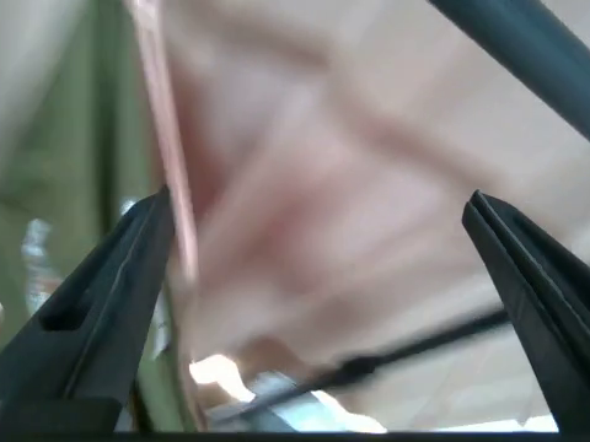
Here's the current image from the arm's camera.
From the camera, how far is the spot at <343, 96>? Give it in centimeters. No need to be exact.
43 centimeters
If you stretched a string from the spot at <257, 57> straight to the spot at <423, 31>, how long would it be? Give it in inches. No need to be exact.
6 inches
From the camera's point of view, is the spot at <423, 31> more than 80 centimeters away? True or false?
false
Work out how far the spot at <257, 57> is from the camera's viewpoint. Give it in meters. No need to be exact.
0.39 meters
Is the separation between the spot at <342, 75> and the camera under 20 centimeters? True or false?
false
